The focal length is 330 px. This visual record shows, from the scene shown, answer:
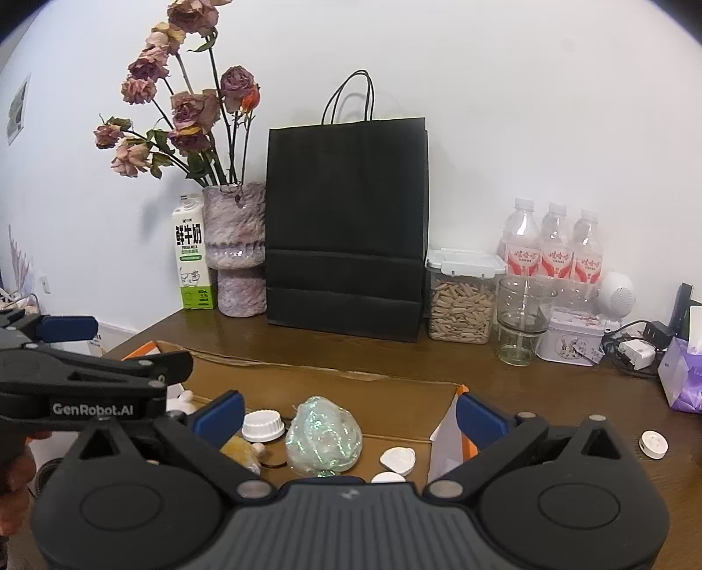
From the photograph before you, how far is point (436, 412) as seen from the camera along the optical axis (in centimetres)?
27.1

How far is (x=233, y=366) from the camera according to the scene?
306mm

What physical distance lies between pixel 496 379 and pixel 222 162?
21.40 inches

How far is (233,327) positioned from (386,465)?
0.39 metres

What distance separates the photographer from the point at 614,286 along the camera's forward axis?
415 mm

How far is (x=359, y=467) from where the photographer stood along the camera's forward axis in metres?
0.26

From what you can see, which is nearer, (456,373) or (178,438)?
(178,438)

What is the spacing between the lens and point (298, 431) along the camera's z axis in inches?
9.26

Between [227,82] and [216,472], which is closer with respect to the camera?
[216,472]

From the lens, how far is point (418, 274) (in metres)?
0.45

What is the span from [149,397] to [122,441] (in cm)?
3.9

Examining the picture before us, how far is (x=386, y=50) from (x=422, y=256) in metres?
0.39

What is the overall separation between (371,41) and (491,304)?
505 mm

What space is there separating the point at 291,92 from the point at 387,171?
290mm

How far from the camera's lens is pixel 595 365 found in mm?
396

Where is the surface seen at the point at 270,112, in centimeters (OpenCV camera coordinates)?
(-15.8, -39.4, 52.7)

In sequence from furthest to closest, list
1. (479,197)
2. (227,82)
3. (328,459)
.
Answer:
1. (479,197)
2. (227,82)
3. (328,459)

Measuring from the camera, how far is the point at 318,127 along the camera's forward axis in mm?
429

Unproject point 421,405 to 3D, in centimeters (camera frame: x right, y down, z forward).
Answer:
(6.0, 7.7, 27.0)

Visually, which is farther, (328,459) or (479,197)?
(479,197)

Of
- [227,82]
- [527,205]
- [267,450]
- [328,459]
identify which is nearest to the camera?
[328,459]

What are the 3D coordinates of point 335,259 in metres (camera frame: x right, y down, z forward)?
(-0.025, -0.085, 0.485)

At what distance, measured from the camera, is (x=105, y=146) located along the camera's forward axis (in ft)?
1.45
